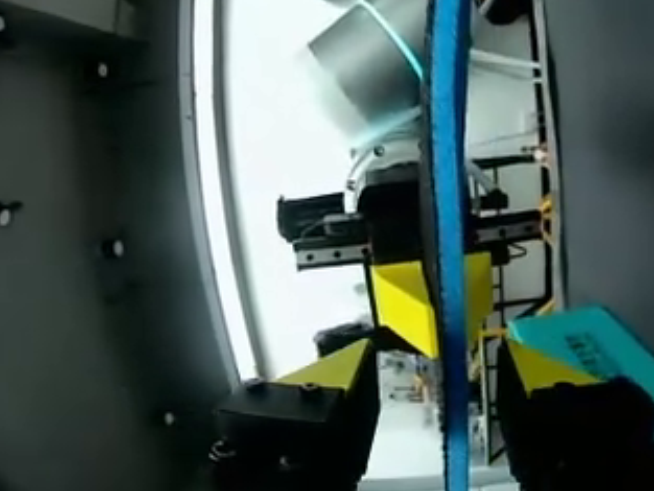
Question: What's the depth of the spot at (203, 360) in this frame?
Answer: Somewhere near 11.2ft.

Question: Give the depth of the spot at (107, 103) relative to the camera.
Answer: It's about 9.8ft away.

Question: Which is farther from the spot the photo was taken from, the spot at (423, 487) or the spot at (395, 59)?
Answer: The spot at (423, 487) is further away.

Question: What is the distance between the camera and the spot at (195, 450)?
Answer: 12.0ft, roughly.

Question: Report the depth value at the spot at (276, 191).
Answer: About 10.9ft.

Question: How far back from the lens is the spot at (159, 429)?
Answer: Around 10.8ft.

